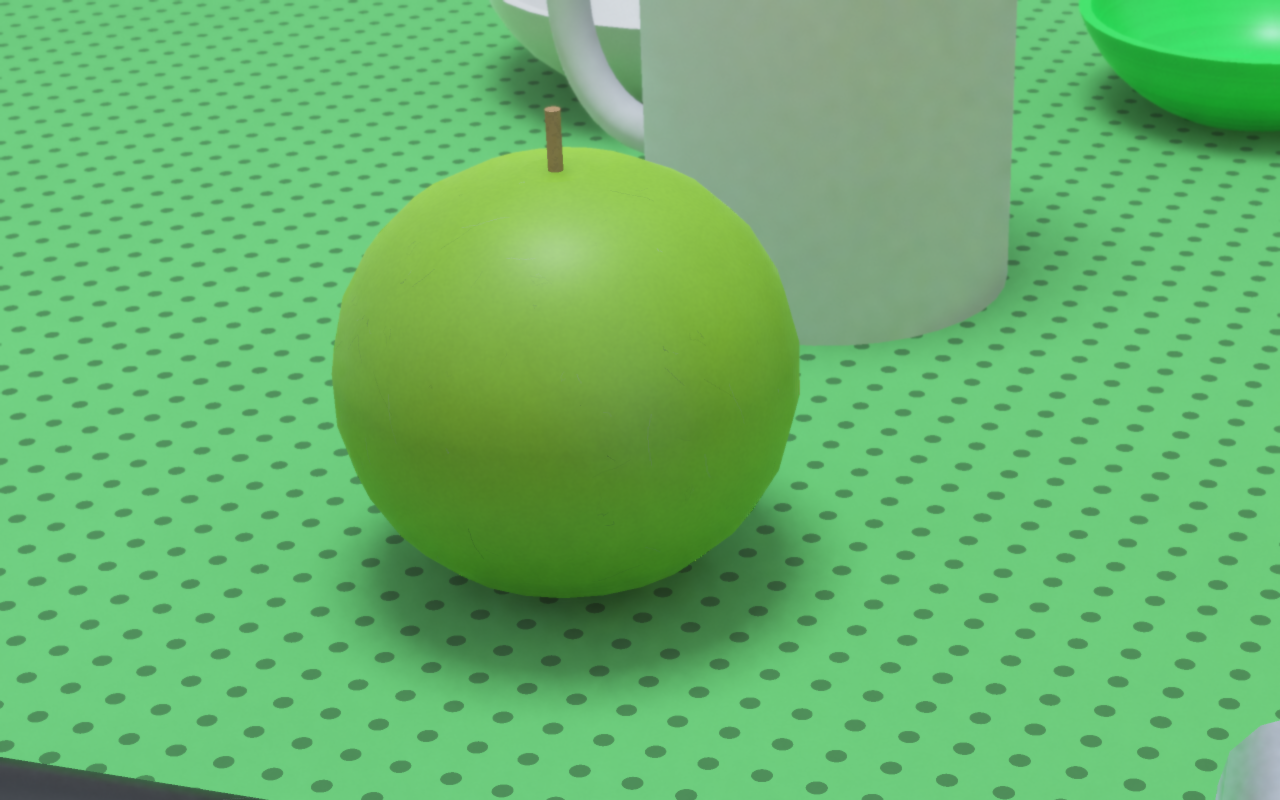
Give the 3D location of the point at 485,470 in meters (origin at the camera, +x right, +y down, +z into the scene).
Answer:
(-0.023, 0.011, 0.357)

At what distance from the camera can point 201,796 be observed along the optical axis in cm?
30.6

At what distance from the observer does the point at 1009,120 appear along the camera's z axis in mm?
485

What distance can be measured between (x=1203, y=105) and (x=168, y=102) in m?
0.271

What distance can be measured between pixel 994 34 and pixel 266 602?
0.607 feet

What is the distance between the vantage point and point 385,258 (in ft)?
1.222

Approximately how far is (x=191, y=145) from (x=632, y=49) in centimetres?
11.7

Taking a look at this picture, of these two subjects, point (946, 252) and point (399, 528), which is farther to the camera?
point (946, 252)

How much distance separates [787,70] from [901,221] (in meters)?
0.040

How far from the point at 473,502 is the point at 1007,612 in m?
0.091

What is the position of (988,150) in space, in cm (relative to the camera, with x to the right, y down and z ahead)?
(7.1, -5.1, 47.7)

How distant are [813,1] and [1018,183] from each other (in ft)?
0.411

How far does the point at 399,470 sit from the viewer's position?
1.203 ft

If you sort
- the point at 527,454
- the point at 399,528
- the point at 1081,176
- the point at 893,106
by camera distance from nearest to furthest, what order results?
the point at 527,454 → the point at 399,528 → the point at 893,106 → the point at 1081,176

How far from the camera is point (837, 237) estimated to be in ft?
1.539

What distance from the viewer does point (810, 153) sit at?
1.514 ft

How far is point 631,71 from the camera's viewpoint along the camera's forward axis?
58.3 centimetres

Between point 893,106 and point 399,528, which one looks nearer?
point 399,528

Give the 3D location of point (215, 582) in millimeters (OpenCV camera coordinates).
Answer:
(-73, 31, 403)

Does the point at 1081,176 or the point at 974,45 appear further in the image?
the point at 1081,176

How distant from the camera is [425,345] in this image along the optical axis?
0.359 meters

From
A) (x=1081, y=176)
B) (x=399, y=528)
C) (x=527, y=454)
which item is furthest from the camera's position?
(x=1081, y=176)

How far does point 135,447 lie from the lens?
1.476ft
